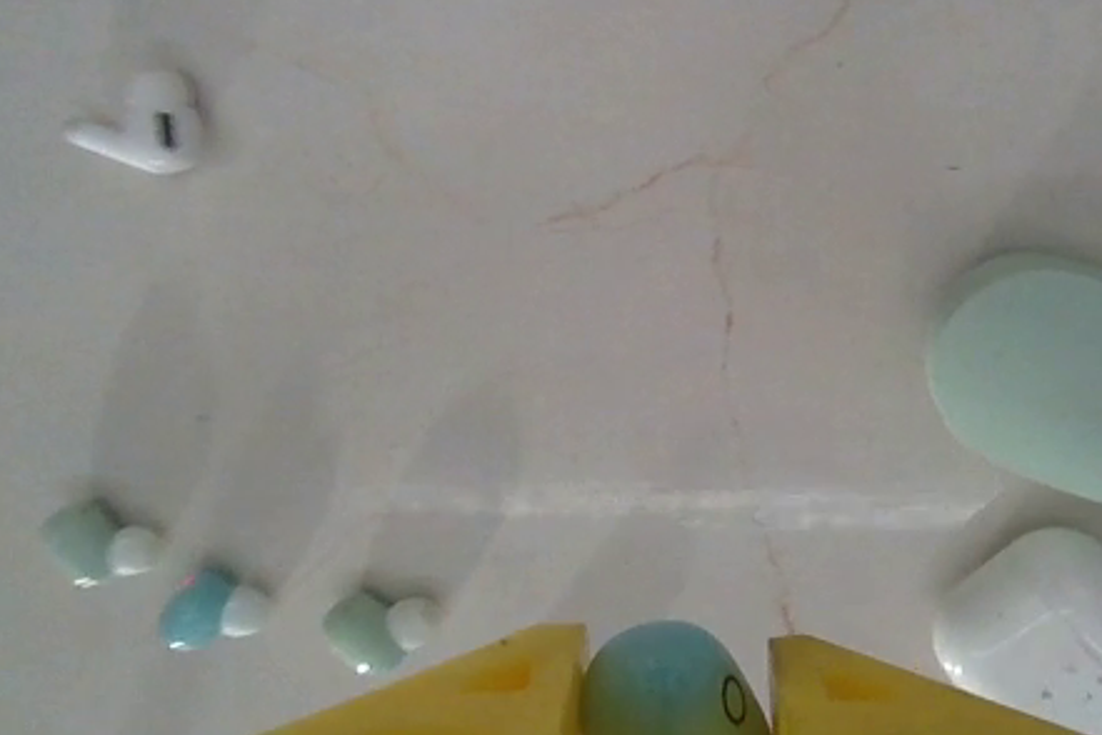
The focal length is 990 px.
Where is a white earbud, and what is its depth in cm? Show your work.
Location: (133, 131)
Edges: (122, 101), (177, 173)
Size in pixels = √((177 − 122)² + (173 − 101)²) = 91 px
Physical size ≈ 1.9 cm
Distance = focal length × physical size ÷ size in pixels = 990 × 1.9 ÷ 91 = 20.7 cm
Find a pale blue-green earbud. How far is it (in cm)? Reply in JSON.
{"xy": [680, 726], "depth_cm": 8.5}
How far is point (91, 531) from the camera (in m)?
0.247
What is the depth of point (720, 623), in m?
0.235
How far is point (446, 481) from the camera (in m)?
0.235
